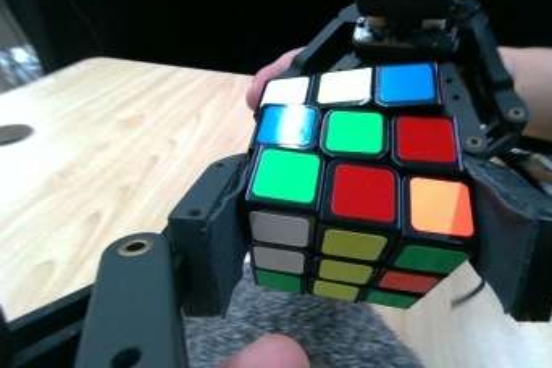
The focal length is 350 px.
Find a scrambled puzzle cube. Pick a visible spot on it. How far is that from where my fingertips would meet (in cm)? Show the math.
Where the fingertips would meet: pixel (345, 197), depth ≈ 11.4 cm
Scrambled puzzle cube: pixel (360, 204), depth ≈ 8.4 cm
Ahead = object depth − fingertip depth = 8.4 − 11.4 = -3.0 cm
Right of the fingertips ≈ 0.1 cm
Down from the fingertips ≈ 0.0 cm
Straight-line distance = √(ahead² + right² + down²) = √((-3.0)² + 0.1² + 0.0²) = 3.0 cm
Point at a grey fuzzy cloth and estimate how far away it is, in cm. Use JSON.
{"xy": [342, 334], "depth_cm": 18.4}
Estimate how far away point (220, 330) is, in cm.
18.0
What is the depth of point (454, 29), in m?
0.158
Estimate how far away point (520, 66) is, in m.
0.268
